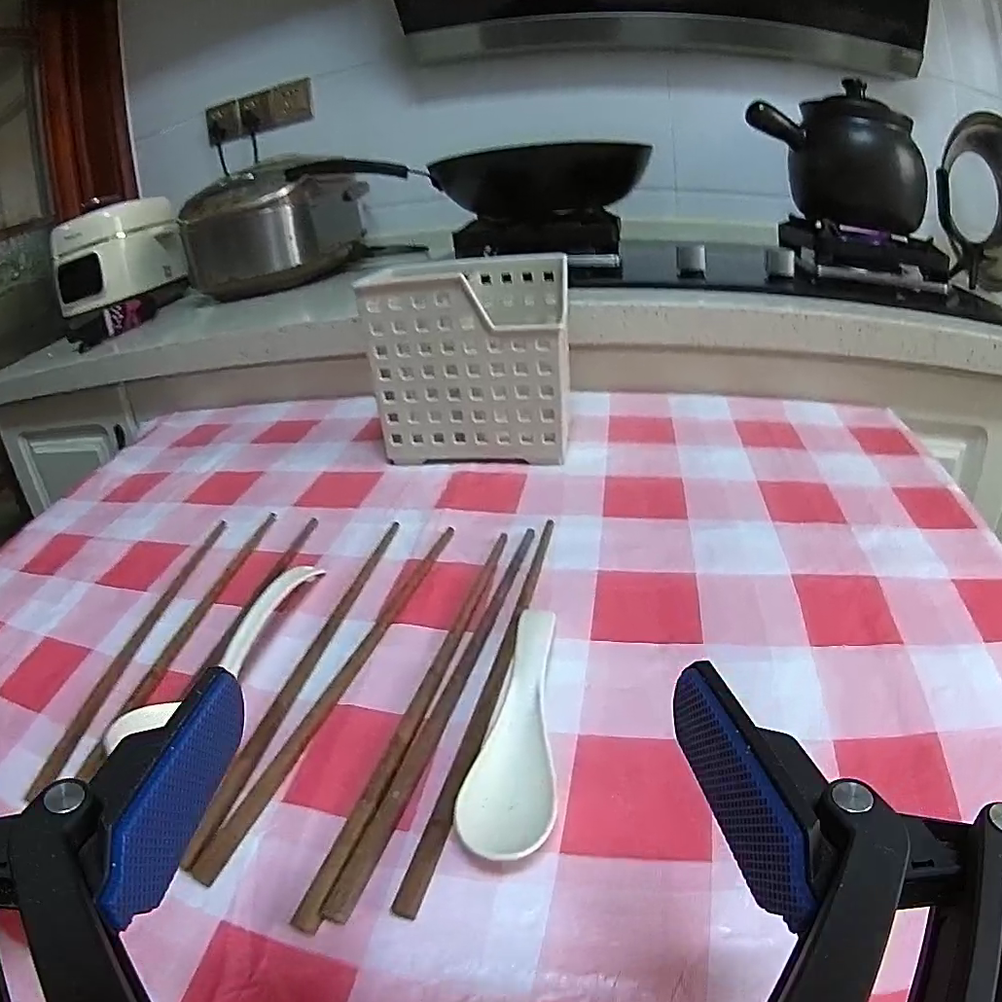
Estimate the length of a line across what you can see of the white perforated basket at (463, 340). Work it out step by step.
Actual size ≈ 14.5 cm
Opposite edges: (369, 365), (567, 358)
Size in the image = √((567 - 369)² + (365 - 358)²) = 198 px
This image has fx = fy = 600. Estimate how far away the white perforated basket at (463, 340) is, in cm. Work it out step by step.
Distance = focal length · actual size / size in the image = 600 · 14.5 / 198 = 43.9 cm
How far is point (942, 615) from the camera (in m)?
0.250
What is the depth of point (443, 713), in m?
0.255
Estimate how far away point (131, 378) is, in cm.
67.2
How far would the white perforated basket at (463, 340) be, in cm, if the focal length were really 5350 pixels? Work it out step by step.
Distance = focal length · actual size / size in the image = 5350 · 14.5 / 198 = 391.8 cm
